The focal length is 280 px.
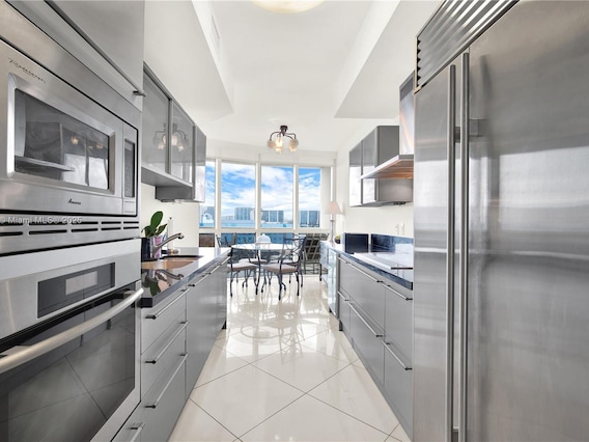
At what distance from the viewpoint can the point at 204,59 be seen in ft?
6.90

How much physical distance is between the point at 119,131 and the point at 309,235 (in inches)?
221

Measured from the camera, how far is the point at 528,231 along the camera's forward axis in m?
0.72

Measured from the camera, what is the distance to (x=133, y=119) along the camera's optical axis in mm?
1058

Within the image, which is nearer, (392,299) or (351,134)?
(392,299)

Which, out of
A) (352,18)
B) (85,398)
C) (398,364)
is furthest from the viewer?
(352,18)

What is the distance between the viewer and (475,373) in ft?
2.90

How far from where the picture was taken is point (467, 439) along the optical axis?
0.89 metres

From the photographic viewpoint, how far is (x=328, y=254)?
3.90 meters

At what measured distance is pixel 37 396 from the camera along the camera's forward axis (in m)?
0.65

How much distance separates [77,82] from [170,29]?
4.33ft

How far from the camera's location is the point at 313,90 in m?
3.47

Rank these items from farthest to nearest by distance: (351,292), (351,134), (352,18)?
1. (351,134)
2. (351,292)
3. (352,18)

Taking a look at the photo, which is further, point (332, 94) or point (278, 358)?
point (332, 94)

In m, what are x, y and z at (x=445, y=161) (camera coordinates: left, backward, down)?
(-0.55, -1.06, -0.22)

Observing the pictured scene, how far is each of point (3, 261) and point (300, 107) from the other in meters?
3.92

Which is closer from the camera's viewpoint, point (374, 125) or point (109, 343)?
point (109, 343)

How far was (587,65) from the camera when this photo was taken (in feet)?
1.94

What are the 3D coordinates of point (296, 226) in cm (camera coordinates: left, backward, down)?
(-2, -639, 13)

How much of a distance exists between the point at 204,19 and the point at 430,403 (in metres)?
2.47

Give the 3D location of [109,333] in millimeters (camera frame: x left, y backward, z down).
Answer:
(618, -908, 374)

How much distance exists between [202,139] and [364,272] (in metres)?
2.31

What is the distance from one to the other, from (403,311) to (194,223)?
370 cm
